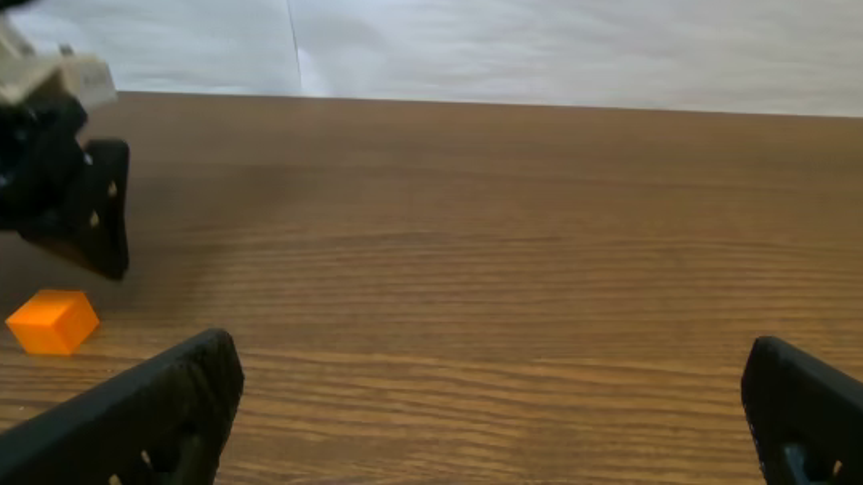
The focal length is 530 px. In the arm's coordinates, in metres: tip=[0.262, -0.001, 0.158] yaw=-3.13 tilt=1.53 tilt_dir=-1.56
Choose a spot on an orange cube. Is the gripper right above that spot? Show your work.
Orange cube: at (53, 322)
Going straight down, the gripper lands: below the picture
Error right in the picture ≈ -0.245 m
Error up in the picture ≈ 0.142 m
Picture right, in the arm's axes = (cos(yaw), sin(yaw)) = (cos(-3.13), sin(-3.13)) = (-1.000, -0.012)
Picture up, in the arm's axes = (-sin(yaw), cos(yaw)) = (0.012, -1.000)
Move = error right × picture right + error up × picture up = -0.245 × (-1.000, -0.012) + 0.142 × (0.012, -1.000) = (0.247, -0.139) m
Target = tip + move = (0.262, -0.001) + (0.247, -0.139) = (0.509, -0.140) m
Length of the move = √(0.247² + (-0.139)²) = 0.283 m
Lined up (within 0.02 m)? 0.283 ≥ 0.02, so no
